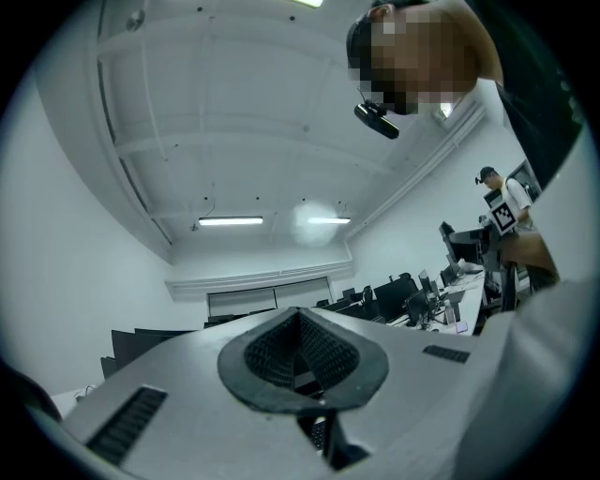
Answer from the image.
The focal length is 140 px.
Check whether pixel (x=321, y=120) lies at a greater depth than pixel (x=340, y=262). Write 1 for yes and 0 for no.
0

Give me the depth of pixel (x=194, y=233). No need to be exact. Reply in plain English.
Roughly 3.4 m.

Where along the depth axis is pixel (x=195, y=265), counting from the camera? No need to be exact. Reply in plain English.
It's 3.3 m away.

